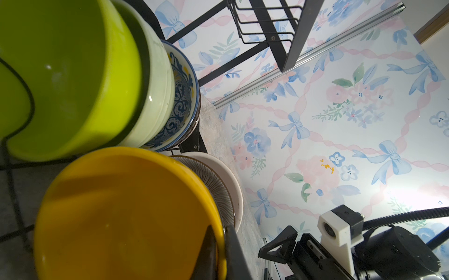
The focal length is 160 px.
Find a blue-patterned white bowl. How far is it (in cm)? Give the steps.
Location: (186, 107)
Edges: (168, 148), (183, 54)
Size in pixels = sqrt((183 - 168)^2 + (148 - 54)^2) = 95 px
Real size: about 9.3 cm
Depth = focal length * real size / size in pixels = 160 * 9.3 / 95 = 15.7 cm
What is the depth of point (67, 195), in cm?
8.9
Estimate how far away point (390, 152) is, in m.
0.652
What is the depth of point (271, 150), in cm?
80.0
